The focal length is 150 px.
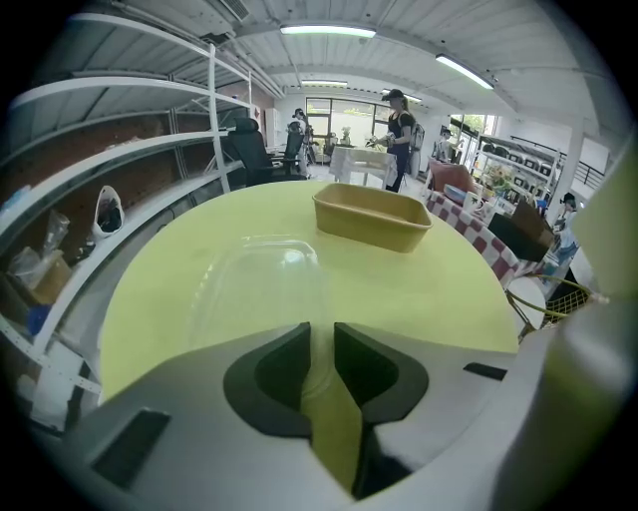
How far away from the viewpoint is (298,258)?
0.18 meters

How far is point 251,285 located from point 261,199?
242mm

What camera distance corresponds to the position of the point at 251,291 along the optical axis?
142mm

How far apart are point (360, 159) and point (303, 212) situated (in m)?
1.68

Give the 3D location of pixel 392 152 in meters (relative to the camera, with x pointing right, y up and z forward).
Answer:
(0.904, 1.226, 1.573)

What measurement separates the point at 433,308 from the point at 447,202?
0.85 metres

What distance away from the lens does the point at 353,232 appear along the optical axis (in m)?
0.20

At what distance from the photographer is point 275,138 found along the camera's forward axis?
405.8 centimetres

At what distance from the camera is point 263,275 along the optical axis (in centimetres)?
15.8

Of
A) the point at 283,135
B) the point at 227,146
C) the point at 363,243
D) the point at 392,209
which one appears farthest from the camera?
the point at 283,135

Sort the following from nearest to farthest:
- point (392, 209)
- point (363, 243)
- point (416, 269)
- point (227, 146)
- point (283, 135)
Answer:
point (416, 269), point (363, 243), point (392, 209), point (227, 146), point (283, 135)

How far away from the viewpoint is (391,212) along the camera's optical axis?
0.26 m

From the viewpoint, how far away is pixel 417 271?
0.17m

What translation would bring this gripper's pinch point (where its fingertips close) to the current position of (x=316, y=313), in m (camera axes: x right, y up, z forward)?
(-0.011, -0.005, 0.022)

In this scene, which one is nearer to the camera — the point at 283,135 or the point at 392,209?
the point at 392,209

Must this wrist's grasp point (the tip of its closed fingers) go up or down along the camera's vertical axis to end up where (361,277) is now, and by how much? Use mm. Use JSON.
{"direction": "up", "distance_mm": 23}

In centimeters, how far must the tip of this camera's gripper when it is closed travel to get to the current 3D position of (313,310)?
2.5

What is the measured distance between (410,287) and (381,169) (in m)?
1.99

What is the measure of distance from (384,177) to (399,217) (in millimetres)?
1870

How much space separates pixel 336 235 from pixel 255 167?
5.097 feet

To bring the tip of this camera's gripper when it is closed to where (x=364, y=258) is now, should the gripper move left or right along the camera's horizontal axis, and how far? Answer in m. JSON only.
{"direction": "right", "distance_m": 0.048}

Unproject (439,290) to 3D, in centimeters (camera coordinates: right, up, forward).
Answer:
(13.9, -4.7, 14.5)

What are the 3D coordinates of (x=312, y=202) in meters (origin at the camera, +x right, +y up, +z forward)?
(-0.015, 0.104, 0.314)

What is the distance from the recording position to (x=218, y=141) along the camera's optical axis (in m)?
1.18

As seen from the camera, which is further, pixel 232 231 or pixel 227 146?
pixel 227 146

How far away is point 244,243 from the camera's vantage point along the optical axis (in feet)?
0.65

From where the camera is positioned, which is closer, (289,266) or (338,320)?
(338,320)
